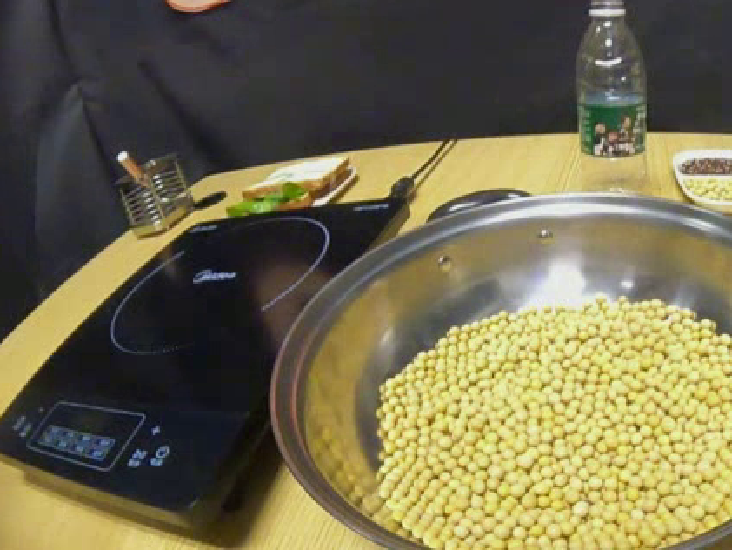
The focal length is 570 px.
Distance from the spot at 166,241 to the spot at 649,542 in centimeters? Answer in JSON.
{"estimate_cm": 69}
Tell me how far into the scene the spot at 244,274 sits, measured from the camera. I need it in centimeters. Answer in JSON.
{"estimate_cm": 42}
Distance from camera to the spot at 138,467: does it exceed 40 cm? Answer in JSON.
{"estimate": false}
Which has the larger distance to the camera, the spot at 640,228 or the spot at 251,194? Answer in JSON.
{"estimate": "spot at 251,194"}
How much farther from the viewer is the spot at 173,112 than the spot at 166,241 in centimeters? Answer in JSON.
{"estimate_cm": 30}
